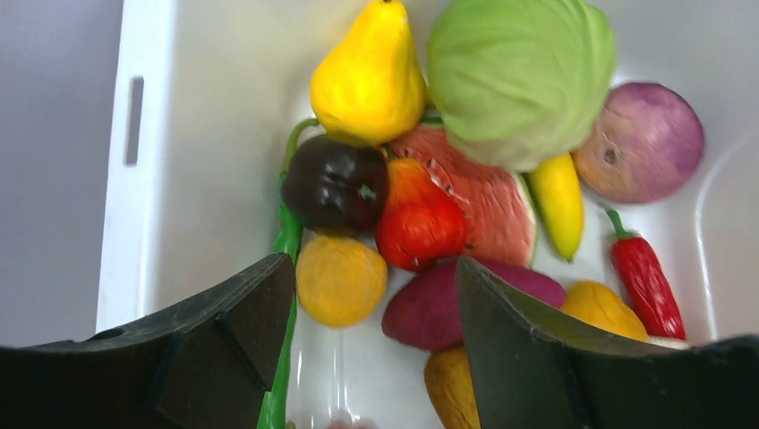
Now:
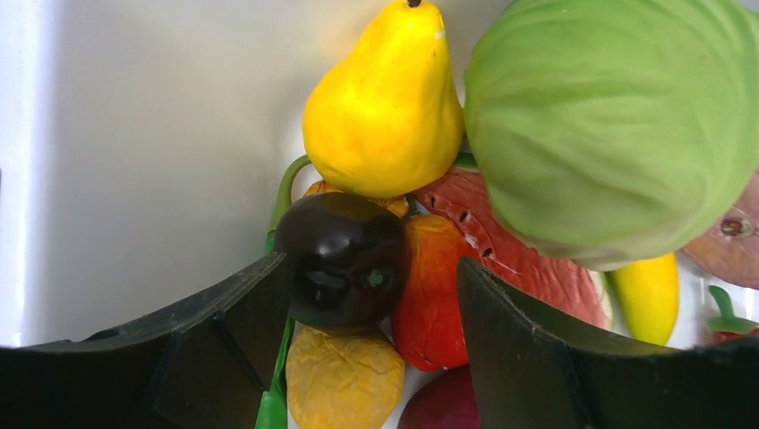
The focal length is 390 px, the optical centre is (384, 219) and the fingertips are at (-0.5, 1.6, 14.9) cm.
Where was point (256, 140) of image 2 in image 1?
[274, 109]
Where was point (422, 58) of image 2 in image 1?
[393, 35]
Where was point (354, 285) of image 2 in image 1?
[350, 193]
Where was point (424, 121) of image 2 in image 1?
[396, 81]
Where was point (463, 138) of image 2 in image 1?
[426, 103]
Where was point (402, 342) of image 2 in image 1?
[384, 244]
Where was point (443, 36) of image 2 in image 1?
[406, 21]
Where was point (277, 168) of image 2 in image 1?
[286, 131]
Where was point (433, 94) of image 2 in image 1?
[401, 62]
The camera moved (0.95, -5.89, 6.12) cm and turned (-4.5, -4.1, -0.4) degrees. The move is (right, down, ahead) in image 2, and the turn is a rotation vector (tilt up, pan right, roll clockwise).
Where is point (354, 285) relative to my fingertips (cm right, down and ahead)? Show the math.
In image 1: (350, 193)
Lens distortion: small
Corrected for the turn = (350, 193) rotated by (4.5, 4.1, 0.4) degrees = (378, 162)
Disparity in y = 162 − 285 = -123 px
Pixels from centre = 162 − 219 = -57 px
Depth = (focal length × move down − pixels from centre × move ahead) / disparity = (390 × (-5.89) − (-57) × 6.12) / (-123) = (-2297.1 − (-348.84)) / (-123) = -1948.26 / (-123) = 15.8 cm
Right of the camera = (x − centre x) × depth / focal length = (354 − 384) × 15.8 / 390 = -1.2 cm
Down from the camera = (y − centre y) × depth / focal length = (285 − 219) × 15.8 / 390 = 2.7 cm
From the fingertips = (right, down, depth) − fingertips = (-1.2, 2.7, 15.8) − (-0.5, 1.6, 14.9) = (-0.7, 1.1, 0.9) cm
Between the fingers? maybe
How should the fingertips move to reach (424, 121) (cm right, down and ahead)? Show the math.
In image 1: (396, 81)
Lens distortion: small
Corrected for the turn = (396, 81) rotated by (4.5, 4.1, 0.4) degrees = (426, 45)
Disparity in y = 45 − 121 = -76 px
Pixels from centre = 45 − 219 = -174 px
Depth = (focal length × move down − pixels from centre × move ahead) / disparity = (390 × (-5.89) − (-174) × 6.12) / (-76) = (-2297.1 − (-1064.88)) / (-76) = -1232.22 / (-76) = 16.2 cm
Right of the camera = (x − centre x) × depth / focal length = (424 − 384) × 16.2 / 390 = 1.7 cm
Down from the camera = (y − centre y) × depth / focal length = (121 − 219) × 16.2 / 390 = -4.1 cm
From the fingertips = (right, down, depth) − fingertips = (1.7, -4.1, 16.2) − (-0.5, 1.6, 14.9) = (2.2, -5.7, 1.3) cm
Between the fingers? no
